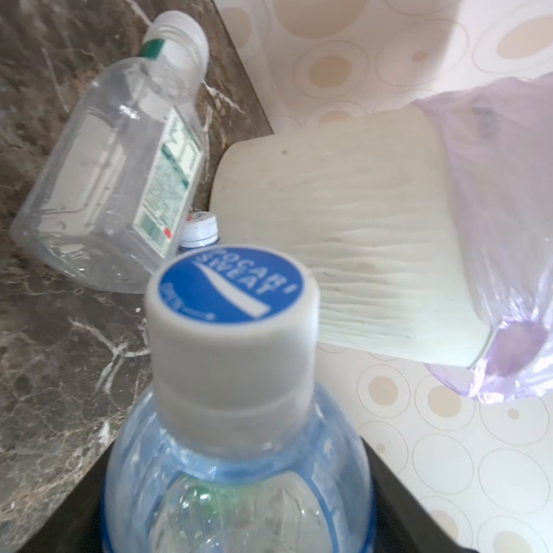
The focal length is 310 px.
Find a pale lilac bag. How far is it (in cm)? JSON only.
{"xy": [550, 164], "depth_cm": 19.6}
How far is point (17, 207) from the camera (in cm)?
14.4
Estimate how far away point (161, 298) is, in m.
0.061
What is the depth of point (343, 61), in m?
0.421
